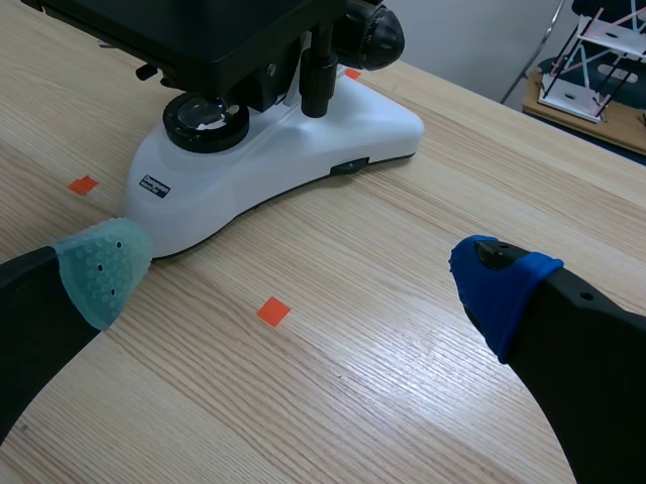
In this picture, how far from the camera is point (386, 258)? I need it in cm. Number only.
34.9
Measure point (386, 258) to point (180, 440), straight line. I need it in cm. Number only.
20.9
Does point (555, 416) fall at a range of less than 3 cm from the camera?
no
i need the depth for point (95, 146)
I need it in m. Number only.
0.386
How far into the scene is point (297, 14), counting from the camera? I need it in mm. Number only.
215
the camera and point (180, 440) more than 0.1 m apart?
yes
